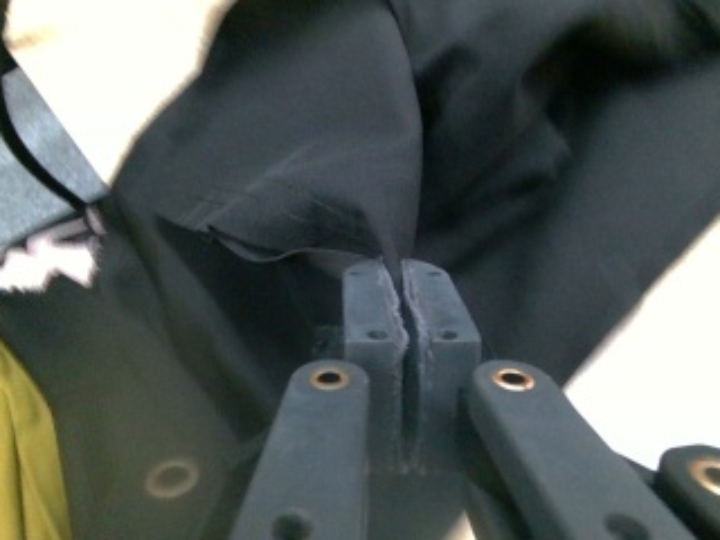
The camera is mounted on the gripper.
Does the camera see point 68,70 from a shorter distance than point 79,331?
No
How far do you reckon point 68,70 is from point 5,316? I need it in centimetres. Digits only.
14.3
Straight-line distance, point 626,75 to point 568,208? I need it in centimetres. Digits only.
6.6
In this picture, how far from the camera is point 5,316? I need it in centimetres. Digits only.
25.0
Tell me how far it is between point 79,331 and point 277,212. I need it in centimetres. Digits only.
14.3
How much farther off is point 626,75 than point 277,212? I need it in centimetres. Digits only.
4.6
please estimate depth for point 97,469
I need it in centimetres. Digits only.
20.0
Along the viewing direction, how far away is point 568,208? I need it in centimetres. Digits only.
19.4
